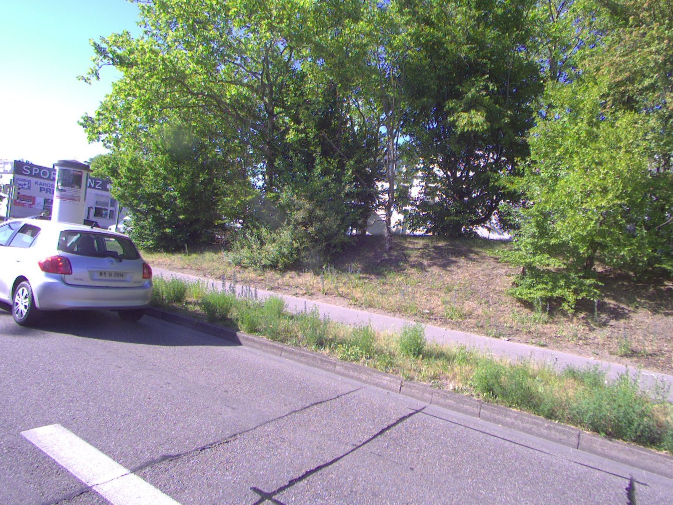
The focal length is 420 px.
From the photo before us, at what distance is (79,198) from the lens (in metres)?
22.0

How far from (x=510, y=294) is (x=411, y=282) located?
113 inches

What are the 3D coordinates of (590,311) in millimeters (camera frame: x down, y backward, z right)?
(1323, -9341, 5944)

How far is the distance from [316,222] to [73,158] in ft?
53.1

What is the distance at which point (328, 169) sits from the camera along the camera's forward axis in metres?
18.1

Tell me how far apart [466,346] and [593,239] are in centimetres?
539

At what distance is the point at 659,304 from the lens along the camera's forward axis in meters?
9.11

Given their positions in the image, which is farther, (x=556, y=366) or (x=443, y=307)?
(x=443, y=307)

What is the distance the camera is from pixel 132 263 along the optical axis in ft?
22.4

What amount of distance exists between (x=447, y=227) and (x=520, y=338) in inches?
311

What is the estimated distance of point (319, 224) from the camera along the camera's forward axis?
544 inches

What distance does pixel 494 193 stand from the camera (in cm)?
1367

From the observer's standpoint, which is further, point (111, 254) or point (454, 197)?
point (454, 197)

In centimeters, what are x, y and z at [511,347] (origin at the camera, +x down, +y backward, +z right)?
(175, -768, 333)

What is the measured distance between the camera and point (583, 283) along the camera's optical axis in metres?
9.13

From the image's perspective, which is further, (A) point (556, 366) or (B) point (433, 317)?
(B) point (433, 317)

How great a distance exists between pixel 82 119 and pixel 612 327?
2732 centimetres

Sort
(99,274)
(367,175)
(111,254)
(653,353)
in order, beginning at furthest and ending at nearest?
(367,175) > (653,353) > (111,254) > (99,274)

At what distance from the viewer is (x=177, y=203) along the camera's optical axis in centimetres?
1629

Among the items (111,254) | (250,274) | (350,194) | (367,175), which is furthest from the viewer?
(367,175)

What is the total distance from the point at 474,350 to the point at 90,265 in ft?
19.3

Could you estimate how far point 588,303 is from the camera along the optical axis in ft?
31.6

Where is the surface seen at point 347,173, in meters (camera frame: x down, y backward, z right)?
(-2.87, -15.86, 0.45)
